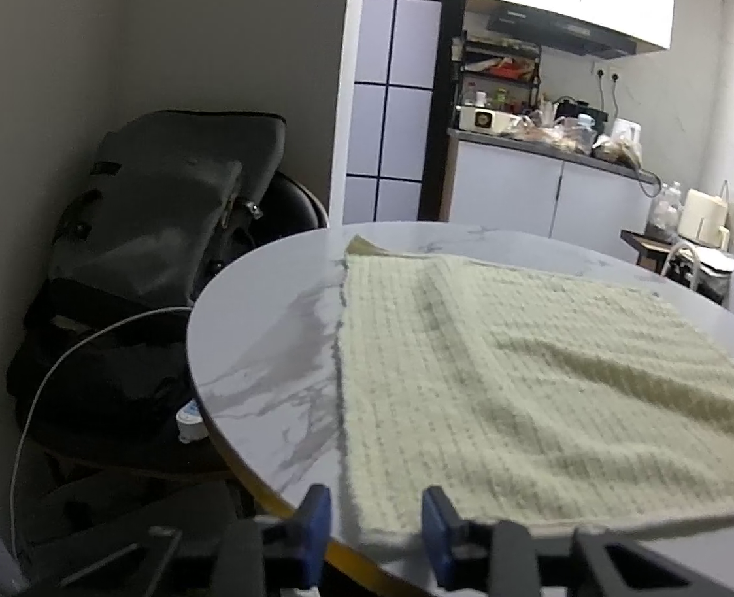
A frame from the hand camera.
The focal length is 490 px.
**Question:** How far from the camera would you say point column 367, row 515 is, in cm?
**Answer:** 16.1 cm

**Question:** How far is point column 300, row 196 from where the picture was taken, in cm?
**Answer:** 85.9 cm

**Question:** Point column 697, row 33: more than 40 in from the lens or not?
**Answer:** Yes

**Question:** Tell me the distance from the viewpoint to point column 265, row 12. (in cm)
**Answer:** 81.8 cm

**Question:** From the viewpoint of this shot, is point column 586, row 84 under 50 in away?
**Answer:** No

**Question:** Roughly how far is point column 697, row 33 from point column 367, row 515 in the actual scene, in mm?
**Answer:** 3199 mm

